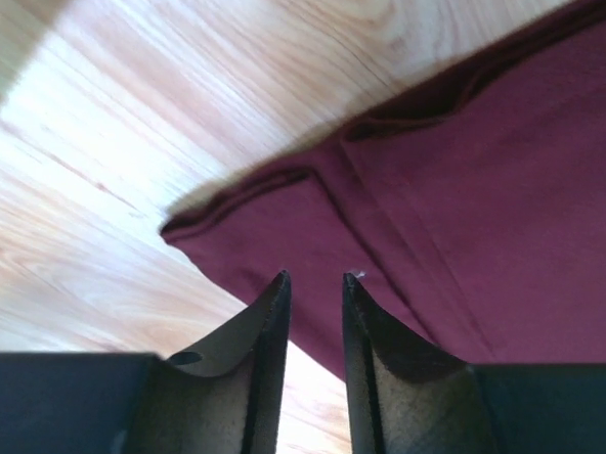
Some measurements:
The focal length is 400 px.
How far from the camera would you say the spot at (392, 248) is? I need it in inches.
7.2 inches.
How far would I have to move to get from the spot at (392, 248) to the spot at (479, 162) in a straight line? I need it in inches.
2.3 inches.
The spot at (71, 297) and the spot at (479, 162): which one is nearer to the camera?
The spot at (479, 162).
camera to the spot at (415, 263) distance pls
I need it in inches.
7.4 inches.
